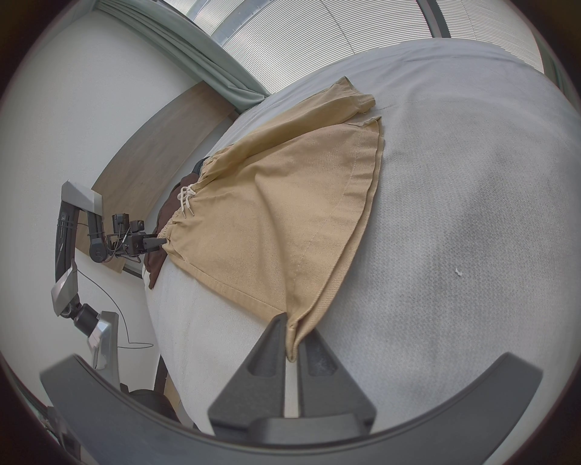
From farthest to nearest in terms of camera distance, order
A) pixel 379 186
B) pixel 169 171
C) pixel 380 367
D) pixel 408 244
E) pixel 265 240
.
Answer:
1. pixel 169 171
2. pixel 265 240
3. pixel 379 186
4. pixel 408 244
5. pixel 380 367

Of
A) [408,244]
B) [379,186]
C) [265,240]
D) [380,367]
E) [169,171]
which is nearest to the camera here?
[380,367]

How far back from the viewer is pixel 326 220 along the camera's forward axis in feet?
0.378

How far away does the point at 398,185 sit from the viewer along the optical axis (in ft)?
0.339

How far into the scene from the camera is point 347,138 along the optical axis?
13.9 centimetres

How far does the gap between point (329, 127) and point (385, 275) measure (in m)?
0.166

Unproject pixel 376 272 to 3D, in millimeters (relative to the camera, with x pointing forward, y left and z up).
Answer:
(88, -54, -24)

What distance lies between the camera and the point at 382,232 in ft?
0.317

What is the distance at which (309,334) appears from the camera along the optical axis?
0.071 m

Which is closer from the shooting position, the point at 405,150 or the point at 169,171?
the point at 405,150

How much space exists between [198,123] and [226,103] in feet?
1.125

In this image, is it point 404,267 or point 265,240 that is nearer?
point 404,267

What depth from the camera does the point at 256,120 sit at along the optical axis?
55.4 centimetres

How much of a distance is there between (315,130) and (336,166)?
0.072 m

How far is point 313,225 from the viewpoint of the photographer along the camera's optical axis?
119 mm

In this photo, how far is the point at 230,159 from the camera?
0.851 ft

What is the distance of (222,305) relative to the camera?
6.03 inches

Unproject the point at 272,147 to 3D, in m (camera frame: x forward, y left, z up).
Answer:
(0.221, 0.026, 0.131)

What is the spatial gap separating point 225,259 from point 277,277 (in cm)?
8.0

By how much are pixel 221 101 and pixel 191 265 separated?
146.1cm

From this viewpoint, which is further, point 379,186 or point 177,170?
point 177,170

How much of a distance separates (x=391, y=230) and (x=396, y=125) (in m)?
0.131

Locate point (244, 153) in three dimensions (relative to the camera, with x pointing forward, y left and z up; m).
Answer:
(0.245, 0.077, 0.136)
